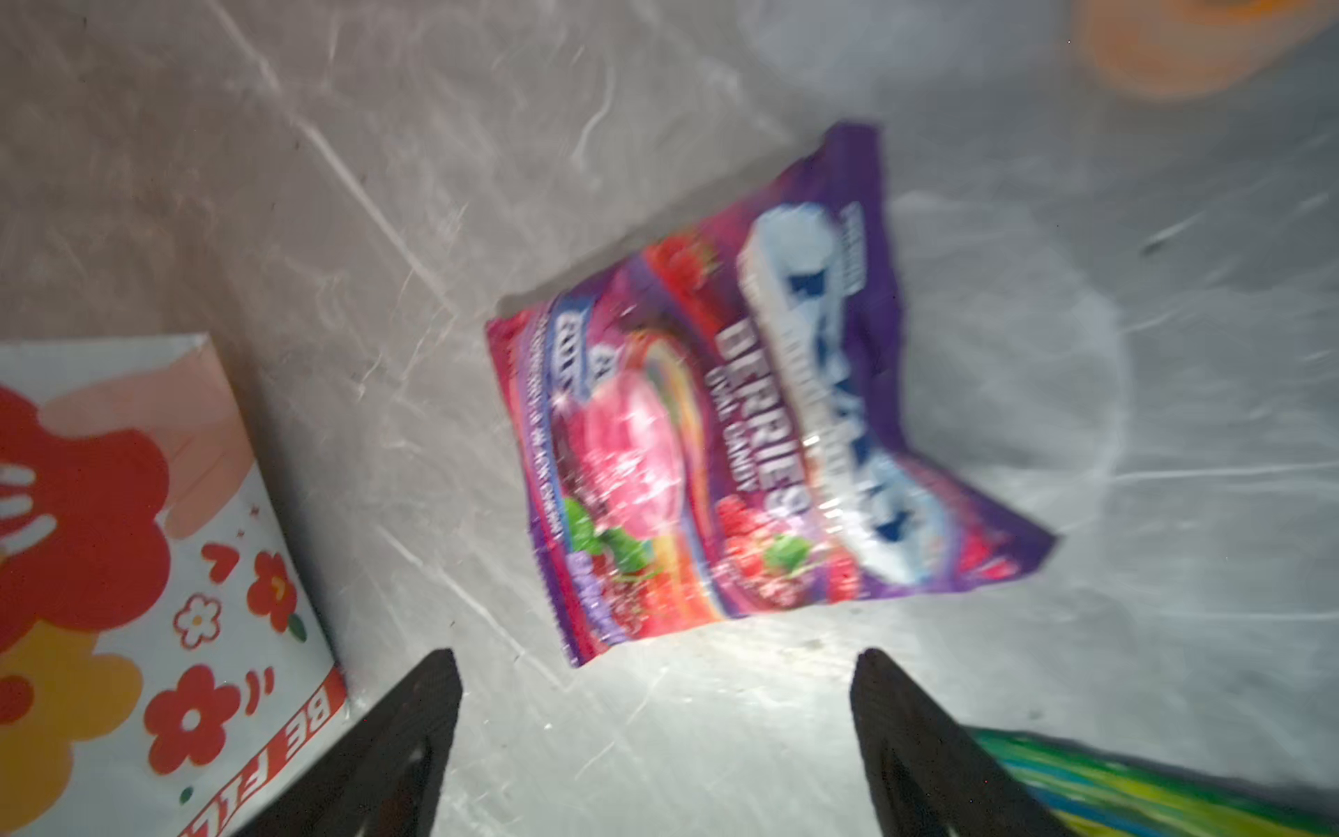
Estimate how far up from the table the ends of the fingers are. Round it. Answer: 9 centimeters
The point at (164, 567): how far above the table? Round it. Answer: 7 centimeters
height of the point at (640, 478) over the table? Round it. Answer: 3 centimeters
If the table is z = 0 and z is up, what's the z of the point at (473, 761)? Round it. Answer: 0 centimeters
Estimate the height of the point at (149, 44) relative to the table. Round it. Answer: 0 centimeters
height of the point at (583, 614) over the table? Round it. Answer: 2 centimeters
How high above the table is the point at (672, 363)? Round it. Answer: 3 centimeters
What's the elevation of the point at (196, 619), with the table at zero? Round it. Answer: 6 centimeters
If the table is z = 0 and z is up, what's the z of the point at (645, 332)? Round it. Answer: 3 centimeters
